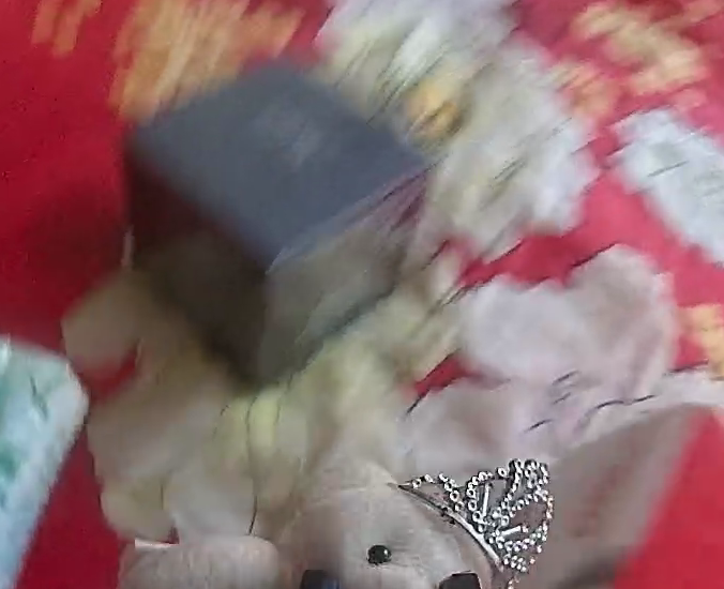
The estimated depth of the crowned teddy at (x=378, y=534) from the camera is 0.124 meters.
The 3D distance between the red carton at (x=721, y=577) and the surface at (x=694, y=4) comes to 0.446 meters.
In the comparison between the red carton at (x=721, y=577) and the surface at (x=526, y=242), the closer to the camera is the red carton at (x=721, y=577).
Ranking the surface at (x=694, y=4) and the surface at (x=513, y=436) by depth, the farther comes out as the surface at (x=694, y=4).
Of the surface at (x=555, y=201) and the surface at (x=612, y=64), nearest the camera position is the surface at (x=555, y=201).
